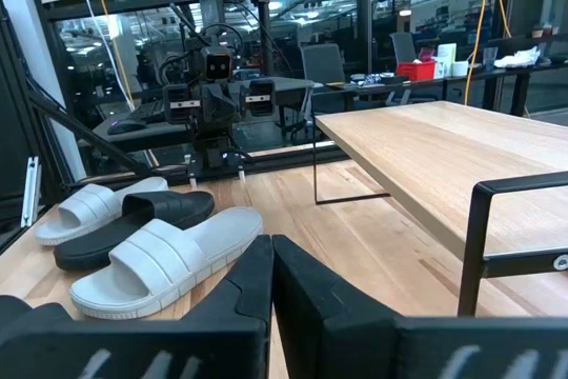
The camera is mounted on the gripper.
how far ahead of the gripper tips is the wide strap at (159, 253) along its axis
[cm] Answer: 23.2 centimeters
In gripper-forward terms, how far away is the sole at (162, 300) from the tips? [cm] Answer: 20.2 centimeters
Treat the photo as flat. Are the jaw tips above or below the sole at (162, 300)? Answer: Above
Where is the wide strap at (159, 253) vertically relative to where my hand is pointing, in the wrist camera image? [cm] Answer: 14.1 centimeters down
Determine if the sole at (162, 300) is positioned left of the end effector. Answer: Yes
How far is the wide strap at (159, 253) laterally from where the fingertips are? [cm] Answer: 10.3 centimeters left
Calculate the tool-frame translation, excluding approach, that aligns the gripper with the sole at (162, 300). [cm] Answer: 9.6 centimeters left / 18.0 centimeters down
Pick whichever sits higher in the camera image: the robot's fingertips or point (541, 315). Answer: The robot's fingertips
